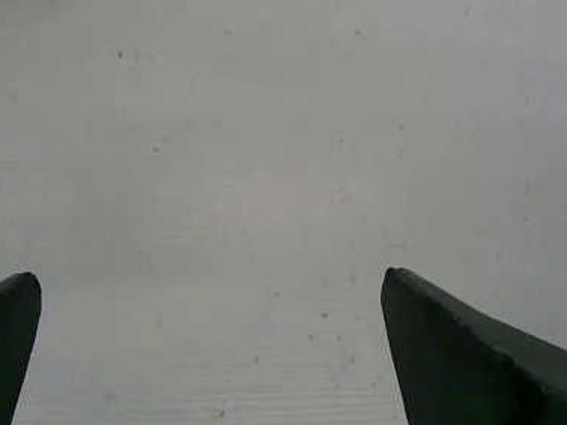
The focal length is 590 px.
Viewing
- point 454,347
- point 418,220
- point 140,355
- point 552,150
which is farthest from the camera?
point 552,150

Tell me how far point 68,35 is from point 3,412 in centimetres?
27.4

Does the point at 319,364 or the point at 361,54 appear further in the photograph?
the point at 361,54

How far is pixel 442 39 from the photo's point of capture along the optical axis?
411 mm

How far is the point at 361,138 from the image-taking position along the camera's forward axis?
386mm

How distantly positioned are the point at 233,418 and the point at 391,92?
0.230 m

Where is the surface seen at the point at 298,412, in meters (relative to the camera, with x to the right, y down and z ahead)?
(0.008, 0.118, 0.354)

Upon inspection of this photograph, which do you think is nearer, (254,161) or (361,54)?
(254,161)

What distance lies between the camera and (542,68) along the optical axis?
0.430 metres

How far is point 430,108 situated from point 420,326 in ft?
0.989

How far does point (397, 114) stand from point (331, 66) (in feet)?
0.180

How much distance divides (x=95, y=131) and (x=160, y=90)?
47 millimetres

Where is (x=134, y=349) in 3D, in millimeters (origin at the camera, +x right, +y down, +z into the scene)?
(-85, 78, 333)

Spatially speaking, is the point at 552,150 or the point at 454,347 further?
the point at 552,150

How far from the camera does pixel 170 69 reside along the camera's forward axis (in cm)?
35.7

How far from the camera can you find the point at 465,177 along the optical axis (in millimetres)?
402

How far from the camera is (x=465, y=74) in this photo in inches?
16.23

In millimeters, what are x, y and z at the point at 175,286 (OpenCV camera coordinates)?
(-64, 43, 343)

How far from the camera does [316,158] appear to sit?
37.5 centimetres

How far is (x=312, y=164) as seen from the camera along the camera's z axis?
1.228 ft

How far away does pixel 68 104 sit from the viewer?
337 mm

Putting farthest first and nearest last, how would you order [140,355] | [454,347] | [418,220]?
[418,220], [140,355], [454,347]

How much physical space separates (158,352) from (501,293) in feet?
0.740
